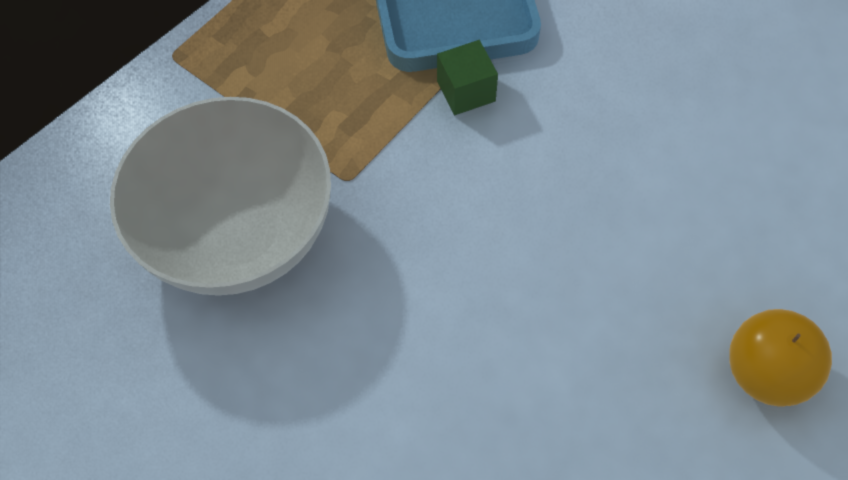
Along the viewing direction, how far away is the bowl at (221, 195)? Round it. Say it as you would aloud.
Answer: Seventy-nine centimetres
distance camera the cube at (467, 77)
Round it. Say it as you would aloud.
Answer: Eighty centimetres
Compute the depth of point (256, 10) in camera coordinates. Round it. Say it as you would aloud.
Answer: Eighty-eight centimetres
From this vantage point, how far off is point (456, 43)? Round it. Say it as you would aloud.
Answer: Eighty-six centimetres
How far off is point (276, 169) from whoever took this picture? Round it. Say it as you would aloud.
Answer: Seventy-nine centimetres
How far does the camera sit from point (179, 227)? Round it. Say it as you would aloud.
Answer: Seventy-eight centimetres
